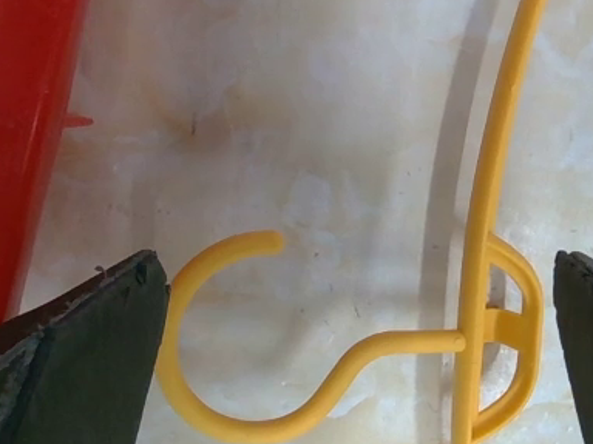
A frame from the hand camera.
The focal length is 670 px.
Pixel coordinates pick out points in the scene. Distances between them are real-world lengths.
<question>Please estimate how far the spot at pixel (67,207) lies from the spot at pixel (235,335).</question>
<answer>I get 0.062 metres.</answer>
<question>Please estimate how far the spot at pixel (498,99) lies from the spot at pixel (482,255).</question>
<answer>I get 0.045 metres.</answer>
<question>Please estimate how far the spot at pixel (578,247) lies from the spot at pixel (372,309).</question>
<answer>I get 0.070 metres.</answer>
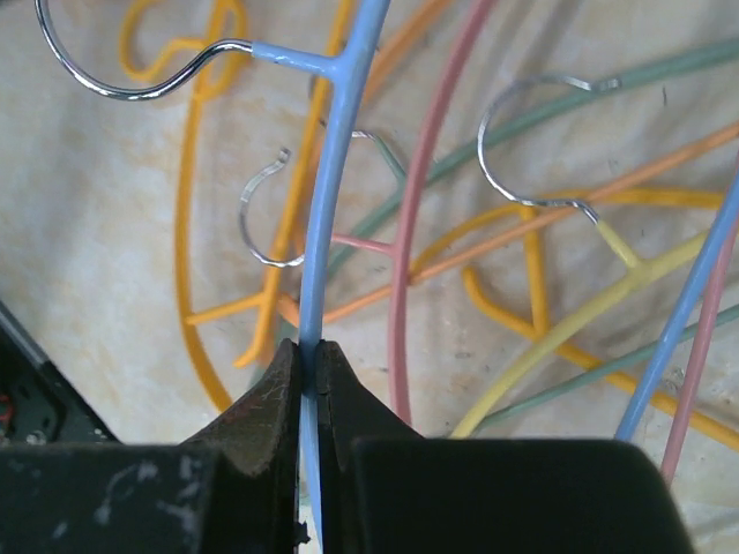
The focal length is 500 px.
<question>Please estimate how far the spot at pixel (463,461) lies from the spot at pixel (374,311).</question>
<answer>I get 0.235 metres.</answer>
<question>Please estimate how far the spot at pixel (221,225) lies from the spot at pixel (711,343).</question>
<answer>I get 0.256 metres.</answer>
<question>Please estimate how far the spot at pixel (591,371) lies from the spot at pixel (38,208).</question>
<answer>I get 0.407 metres.</answer>
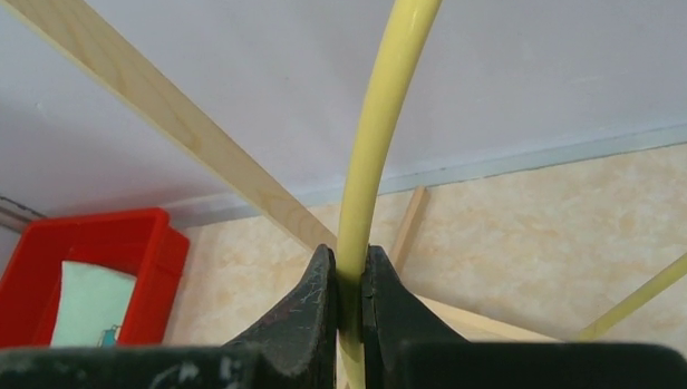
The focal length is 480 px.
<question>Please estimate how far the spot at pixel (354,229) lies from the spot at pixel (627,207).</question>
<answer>I get 0.471 metres.</answer>
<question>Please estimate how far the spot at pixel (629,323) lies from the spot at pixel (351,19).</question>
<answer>I get 0.381 metres.</answer>
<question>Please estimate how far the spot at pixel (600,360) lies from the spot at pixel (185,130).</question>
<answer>I get 0.280 metres.</answer>
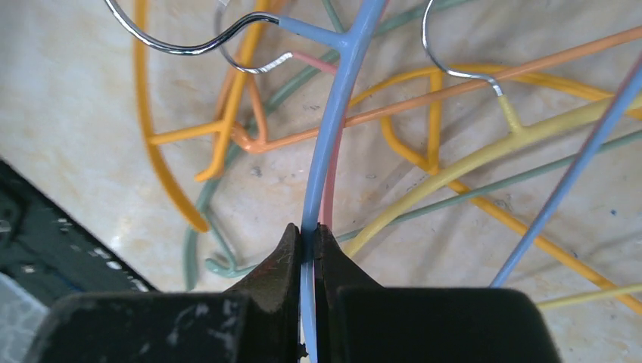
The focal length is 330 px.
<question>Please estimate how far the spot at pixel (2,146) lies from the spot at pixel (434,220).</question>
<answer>I get 0.382 metres.</answer>
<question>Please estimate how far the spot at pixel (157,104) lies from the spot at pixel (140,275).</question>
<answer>I get 0.166 metres.</answer>
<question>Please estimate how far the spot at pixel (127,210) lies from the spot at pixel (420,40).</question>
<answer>I get 0.271 metres.</answer>
